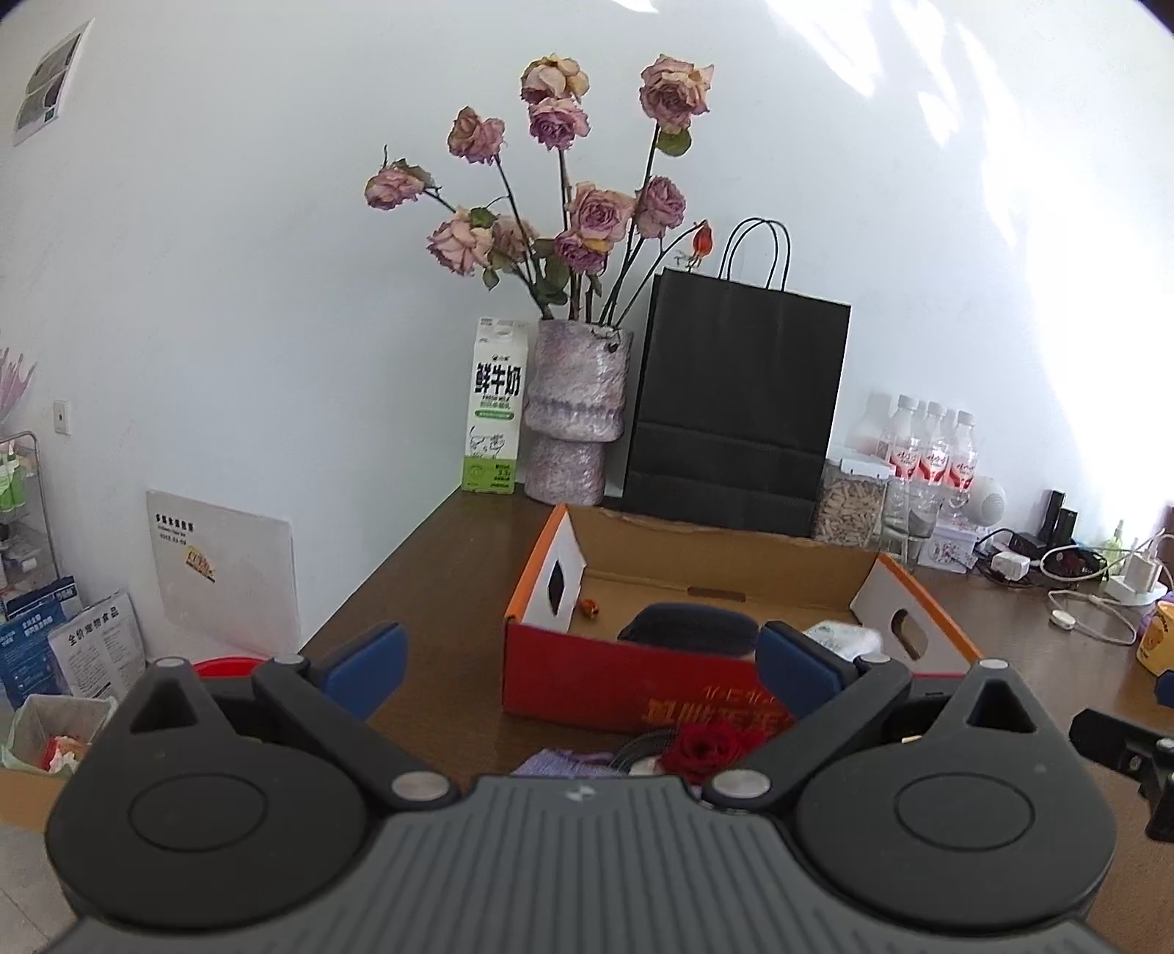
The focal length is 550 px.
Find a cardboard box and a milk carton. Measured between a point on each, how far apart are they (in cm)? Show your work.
Cardboard box: pixel (569, 671), depth ≈ 30.2 cm
Milk carton: pixel (499, 352), depth ≈ 69.4 cm
Offset across the image ≈ 30.0 cm
Depth offset = 69.4 − 30.2 = 39.2 cm
Total distance = √(offset across the image² + depth offset²) = √(30.0² + 39.2²) = 49.4 cm
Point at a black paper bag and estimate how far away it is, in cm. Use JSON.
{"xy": [739, 382], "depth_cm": 66.6}
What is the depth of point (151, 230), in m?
0.763
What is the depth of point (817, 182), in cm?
67.1
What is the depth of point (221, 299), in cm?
79.4
